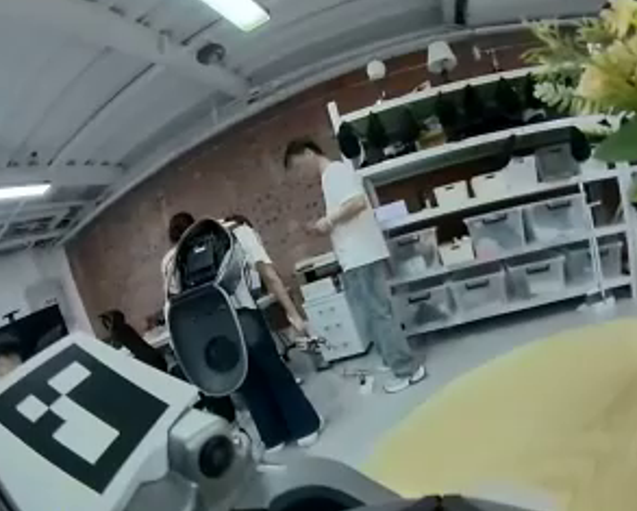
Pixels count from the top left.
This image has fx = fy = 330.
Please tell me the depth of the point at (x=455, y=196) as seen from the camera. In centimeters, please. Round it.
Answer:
238
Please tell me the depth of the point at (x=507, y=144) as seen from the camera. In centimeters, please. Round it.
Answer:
213
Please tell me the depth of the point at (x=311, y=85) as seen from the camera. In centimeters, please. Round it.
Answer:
324
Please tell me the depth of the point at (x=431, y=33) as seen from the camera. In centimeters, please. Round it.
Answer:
271
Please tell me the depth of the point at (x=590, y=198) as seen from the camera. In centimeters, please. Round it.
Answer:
194
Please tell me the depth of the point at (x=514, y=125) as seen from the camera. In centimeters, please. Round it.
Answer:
209
